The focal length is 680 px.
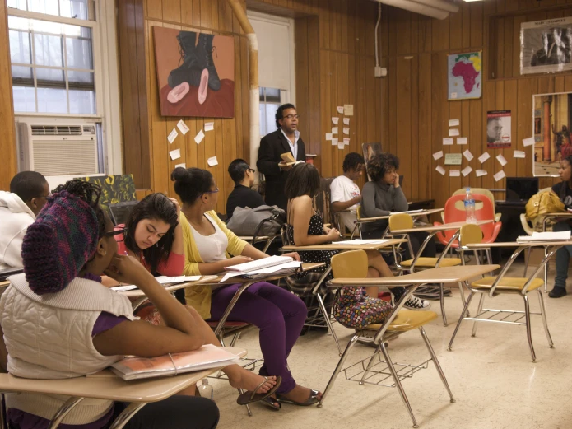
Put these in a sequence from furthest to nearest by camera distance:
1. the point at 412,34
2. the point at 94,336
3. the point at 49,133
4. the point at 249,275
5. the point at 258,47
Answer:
the point at 412,34 > the point at 258,47 > the point at 49,133 > the point at 249,275 > the point at 94,336

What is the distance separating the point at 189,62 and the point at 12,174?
2199mm

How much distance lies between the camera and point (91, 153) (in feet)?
20.2

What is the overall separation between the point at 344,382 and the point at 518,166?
17.9 feet

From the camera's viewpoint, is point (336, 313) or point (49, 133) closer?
point (336, 313)

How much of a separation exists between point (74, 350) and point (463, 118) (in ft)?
25.7

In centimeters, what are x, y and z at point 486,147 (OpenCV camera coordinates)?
(260, -86, 879)

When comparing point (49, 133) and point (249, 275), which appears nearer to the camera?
point (249, 275)

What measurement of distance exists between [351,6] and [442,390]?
6206 millimetres

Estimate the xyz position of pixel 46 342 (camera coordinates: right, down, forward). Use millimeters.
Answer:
(-648, 347, 1826)

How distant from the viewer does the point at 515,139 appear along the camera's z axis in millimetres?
8539

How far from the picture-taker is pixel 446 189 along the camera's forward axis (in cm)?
913

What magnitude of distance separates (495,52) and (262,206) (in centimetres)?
488

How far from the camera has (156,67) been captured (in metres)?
6.22

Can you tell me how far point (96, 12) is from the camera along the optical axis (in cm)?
612

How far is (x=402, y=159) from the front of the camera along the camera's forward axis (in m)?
9.49

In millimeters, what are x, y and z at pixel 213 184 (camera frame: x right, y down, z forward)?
(-406, -171, 3792)

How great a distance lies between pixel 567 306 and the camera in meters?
5.93

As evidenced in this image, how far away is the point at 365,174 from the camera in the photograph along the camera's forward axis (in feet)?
30.1

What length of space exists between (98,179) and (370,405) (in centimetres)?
317

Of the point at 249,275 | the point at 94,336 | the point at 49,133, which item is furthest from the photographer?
the point at 49,133

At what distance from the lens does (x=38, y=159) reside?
5656 millimetres

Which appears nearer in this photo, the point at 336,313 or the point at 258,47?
the point at 336,313
